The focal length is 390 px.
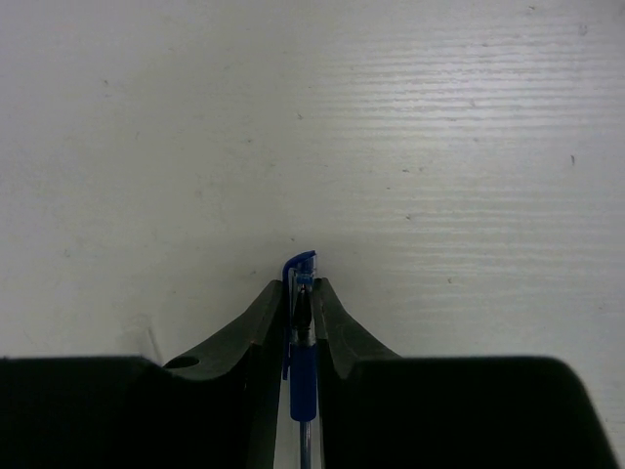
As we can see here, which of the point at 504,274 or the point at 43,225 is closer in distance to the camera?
the point at 504,274

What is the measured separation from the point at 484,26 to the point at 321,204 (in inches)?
3.33

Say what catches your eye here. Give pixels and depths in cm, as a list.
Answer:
- blue pen (303,386): 14.1 cm

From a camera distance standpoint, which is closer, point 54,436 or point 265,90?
point 54,436

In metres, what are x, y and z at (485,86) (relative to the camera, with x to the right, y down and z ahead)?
(0.061, -0.053, 0.135)

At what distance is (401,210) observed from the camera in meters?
0.14

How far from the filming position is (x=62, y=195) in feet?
0.52

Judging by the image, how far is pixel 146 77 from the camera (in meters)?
0.15

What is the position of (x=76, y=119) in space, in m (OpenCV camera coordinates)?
(-0.097, -0.048, 0.155)

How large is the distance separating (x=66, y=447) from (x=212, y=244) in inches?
4.98

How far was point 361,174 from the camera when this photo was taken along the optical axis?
0.471ft

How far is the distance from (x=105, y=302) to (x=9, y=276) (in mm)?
46

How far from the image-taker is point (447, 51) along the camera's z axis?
0.446 ft

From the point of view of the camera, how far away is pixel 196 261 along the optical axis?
0.15 m

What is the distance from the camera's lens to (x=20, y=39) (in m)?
0.15

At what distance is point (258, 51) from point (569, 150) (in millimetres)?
118

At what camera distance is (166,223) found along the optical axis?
0.508 ft
